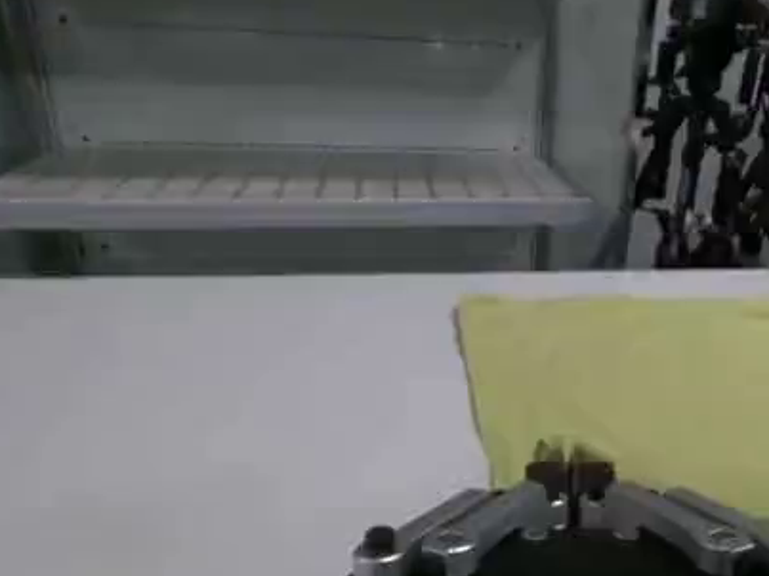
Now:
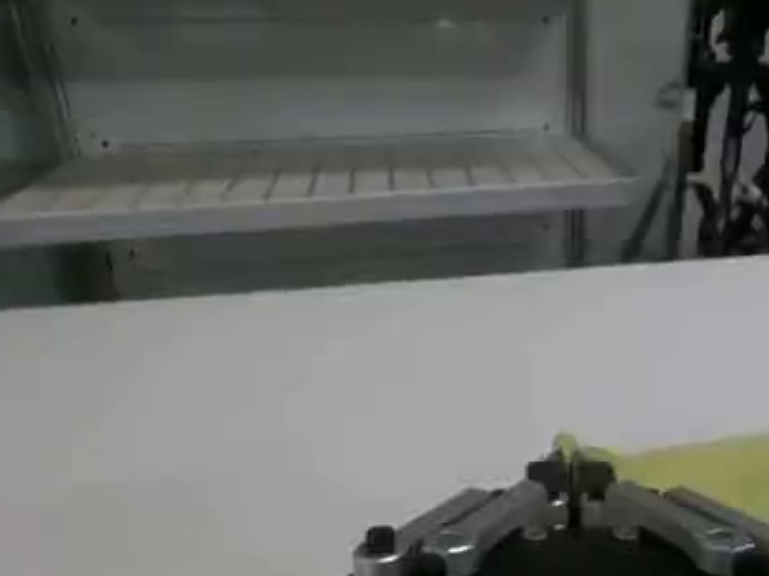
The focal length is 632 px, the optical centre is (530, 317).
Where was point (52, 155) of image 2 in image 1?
[32, 145]
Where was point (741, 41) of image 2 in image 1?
[697, 77]
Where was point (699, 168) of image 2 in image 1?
[661, 195]
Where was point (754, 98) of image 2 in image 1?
[711, 131]
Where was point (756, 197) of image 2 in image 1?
[708, 225]
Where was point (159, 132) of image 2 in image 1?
[140, 130]
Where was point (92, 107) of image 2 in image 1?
[76, 103]
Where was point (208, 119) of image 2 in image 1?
[189, 120]
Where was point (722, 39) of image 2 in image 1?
[682, 74]
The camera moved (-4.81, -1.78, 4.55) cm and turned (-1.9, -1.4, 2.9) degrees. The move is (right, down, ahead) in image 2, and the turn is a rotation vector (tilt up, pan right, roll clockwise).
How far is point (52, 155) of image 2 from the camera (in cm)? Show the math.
Match in image 1: (32, 145)
Lens distortion: small
Without the rotation = (32, 145) rotated by (1.9, 1.4, -2.9) degrees = (44, 151)
Disparity in x = 44 - 52 = -8 px, too small to triangulate
Depth by eye ≈ 105.0 cm
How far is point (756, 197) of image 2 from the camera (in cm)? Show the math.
Match in image 1: (708, 225)
Lens distortion: small
Without the rotation = (708, 225) rotated by (1.9, 1.4, -2.9) degrees = (720, 193)
Disparity in x = 720 - 756 = -36 px
Pixels from centre = 720 - 530 = 190 px
Depth = (focal length * move right - pixels from centre * move ahead) / disparity = (632 * (-4.81) - 190 * 4.55) / (-36) = (-3039.92 - 864.5) / (-36) = -3904.42 / (-36) = 108.5 cm
